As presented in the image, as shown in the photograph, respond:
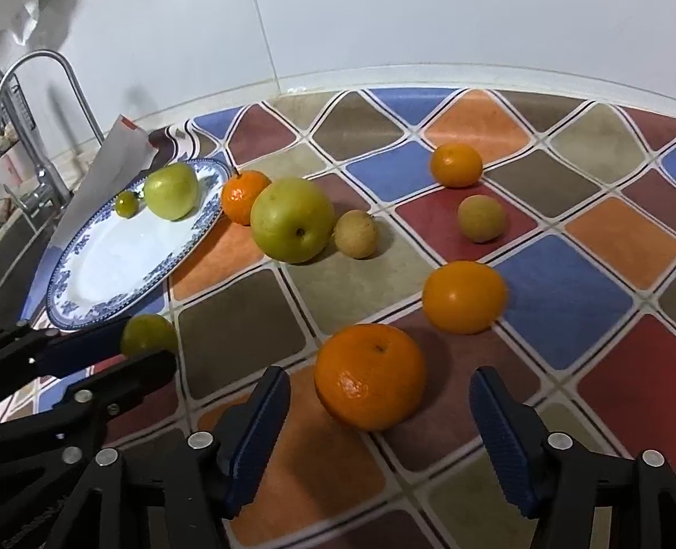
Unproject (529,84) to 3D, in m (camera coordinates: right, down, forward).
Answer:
(0.159, -0.166, 0.232)

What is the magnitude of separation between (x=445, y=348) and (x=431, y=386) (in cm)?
2.0

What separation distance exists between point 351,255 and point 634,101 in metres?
0.288

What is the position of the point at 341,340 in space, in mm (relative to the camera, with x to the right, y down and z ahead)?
(1, 24, 127)

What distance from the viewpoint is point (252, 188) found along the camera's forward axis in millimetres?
231

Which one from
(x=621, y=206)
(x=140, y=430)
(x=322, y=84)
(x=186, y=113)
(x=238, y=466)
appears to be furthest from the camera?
(x=186, y=113)

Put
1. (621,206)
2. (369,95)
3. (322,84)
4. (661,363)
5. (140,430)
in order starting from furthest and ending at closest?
(322,84), (369,95), (621,206), (140,430), (661,363)

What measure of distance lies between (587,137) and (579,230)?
110 mm

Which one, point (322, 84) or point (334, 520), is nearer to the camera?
point (334, 520)

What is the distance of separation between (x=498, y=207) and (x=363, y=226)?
77 mm

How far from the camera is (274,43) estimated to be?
0.294 metres

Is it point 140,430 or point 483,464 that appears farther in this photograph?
point 140,430

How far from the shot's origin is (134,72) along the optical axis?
362 millimetres

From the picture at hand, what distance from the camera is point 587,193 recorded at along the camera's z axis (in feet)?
0.644

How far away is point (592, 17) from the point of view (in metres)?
0.167

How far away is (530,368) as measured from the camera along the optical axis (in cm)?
13.1

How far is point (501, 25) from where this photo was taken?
0.212 meters

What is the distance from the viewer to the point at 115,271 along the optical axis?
10.04 inches

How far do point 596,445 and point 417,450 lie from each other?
3.01 inches

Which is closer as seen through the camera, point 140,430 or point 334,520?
point 334,520

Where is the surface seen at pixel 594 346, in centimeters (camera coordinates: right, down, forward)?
(11.9, 3.4, 12.7)

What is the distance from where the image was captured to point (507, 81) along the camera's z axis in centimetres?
24.2

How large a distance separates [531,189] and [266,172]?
0.729ft
